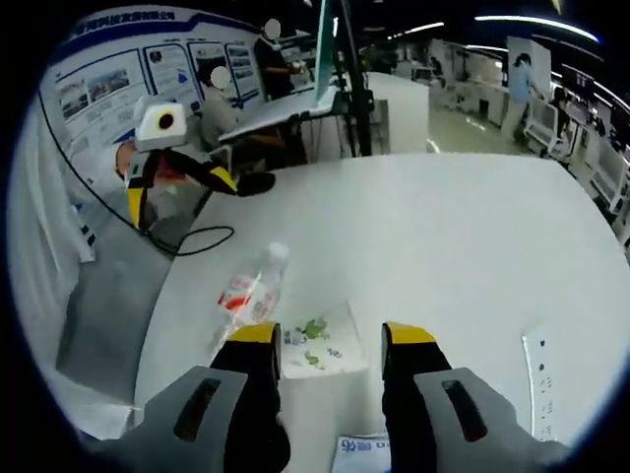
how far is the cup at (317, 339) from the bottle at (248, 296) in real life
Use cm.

9.3 cm

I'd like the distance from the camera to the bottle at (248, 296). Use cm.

20.6 cm

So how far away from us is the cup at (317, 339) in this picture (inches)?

6.2 in

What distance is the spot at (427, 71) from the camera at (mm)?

3177 mm

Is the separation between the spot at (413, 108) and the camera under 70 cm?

no

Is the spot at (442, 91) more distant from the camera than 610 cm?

no

